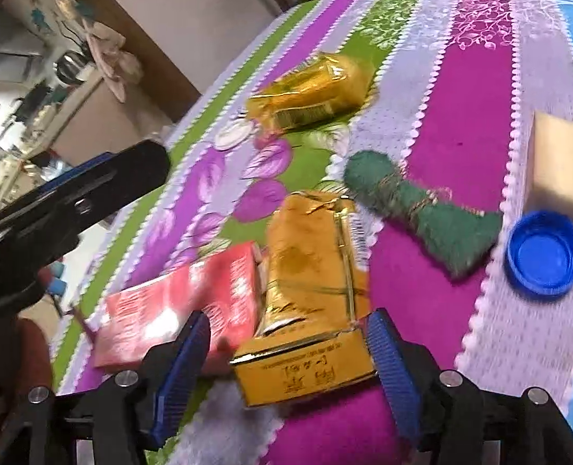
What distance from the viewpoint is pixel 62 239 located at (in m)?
0.073

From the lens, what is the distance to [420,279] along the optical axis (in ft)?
0.448

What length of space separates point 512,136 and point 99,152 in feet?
4.955

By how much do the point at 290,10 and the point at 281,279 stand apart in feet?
1.595

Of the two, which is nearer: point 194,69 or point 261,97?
point 261,97

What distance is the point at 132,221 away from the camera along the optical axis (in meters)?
0.304

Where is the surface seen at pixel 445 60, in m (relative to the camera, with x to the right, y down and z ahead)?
(0.123, -0.134, 0.200)

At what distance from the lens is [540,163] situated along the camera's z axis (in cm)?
10.3

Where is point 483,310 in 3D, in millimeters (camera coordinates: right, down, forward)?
(83, 33, 114)

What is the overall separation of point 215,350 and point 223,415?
4.8cm

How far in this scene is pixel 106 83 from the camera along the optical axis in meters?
1.167

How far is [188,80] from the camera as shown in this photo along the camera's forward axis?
122.2cm

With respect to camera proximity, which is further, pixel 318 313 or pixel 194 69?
pixel 194 69

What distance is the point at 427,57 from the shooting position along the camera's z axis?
21.2 cm

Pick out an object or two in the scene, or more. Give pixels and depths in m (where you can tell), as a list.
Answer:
- green scrubber [424, 211]: 0.130 m
- gold carton [315, 289]: 0.129 m
- striped tablecloth [471, 128]: 0.160 m
- red-pink wrapper [184, 310]

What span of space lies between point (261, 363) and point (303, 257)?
0.049 metres

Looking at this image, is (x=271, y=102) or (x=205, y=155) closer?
(x=271, y=102)

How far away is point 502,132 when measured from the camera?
148 mm
